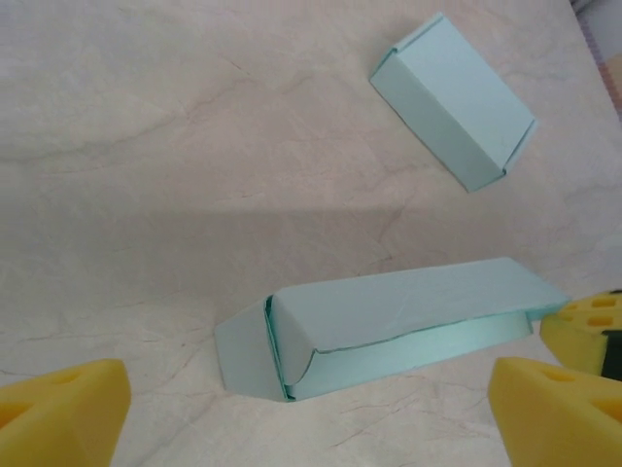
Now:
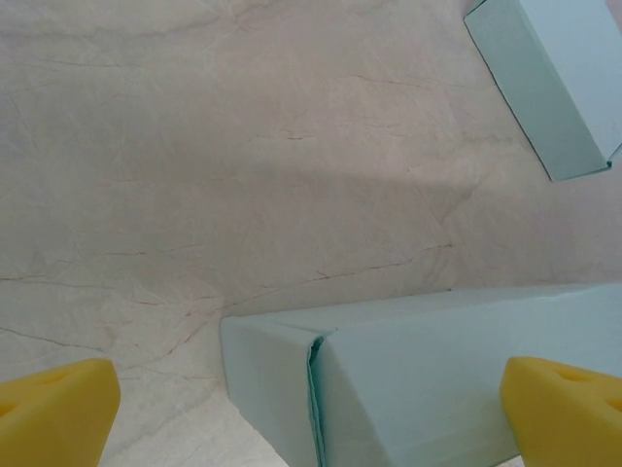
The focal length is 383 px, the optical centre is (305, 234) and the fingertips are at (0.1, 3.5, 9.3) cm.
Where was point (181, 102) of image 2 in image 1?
[155, 184]
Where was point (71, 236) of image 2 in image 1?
[85, 298]
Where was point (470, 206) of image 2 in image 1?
[402, 224]
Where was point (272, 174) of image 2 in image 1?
[233, 226]
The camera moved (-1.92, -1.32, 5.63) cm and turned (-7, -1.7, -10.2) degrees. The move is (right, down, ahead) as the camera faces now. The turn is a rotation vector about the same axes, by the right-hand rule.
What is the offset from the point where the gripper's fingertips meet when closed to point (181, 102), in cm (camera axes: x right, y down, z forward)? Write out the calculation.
Match in image 1: (155, 184)
Lens distortion: small
With the camera's turn undone = (155, 184) rotated by (7, 1.7, 10.2) degrees = (179, 111)
Shift in y = 111 - 102 = 9 px, too small to triangulate
Depth ≈ 19.2 cm
Right of the camera = (x - centre x) · depth / focal length = (181 - 305) · 19.2 / 383 = -6.2 cm
Down from the camera = (y - centre y) · depth / focal length = (102 - 234) · 19.2 / 383 = -6.6 cm
From the fingertips = (right, down, depth) - fingertips = (-6.2, -6.6, 19.2) - (0.1, 3.5, 9.3) = (-6.3, -10.1, 9.9) cm
Between the fingers? no
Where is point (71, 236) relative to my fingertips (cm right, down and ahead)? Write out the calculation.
Match in image 1: (85, 298)
Lens distortion: small
With the camera's turn undone = (85, 298) rotated by (7, 1.7, 10.2) degrees = (98, 212)
Shift in x = 98 - 71 = 27 px
Pixels from centre = 98 - 305 = -207 px
Depth = (focal length · move right - pixels from centre · move ahead) / shift = (383 · (-1.92) - (-207) · 5.63) / 27 = (-735.36 - (-1165.41)) / 27 = 430.05 / 27 = 15.9 cm
Right of the camera ≈ -9.9 cm
Down from the camera ≈ 0.1 cm
From the fingertips = (right, down, depth) - fingertips = (-9.9, 0.1, 15.9) - (0.1, 3.5, 9.3) = (-10.0, -3.4, 6.6) cm
Between the fingers? no
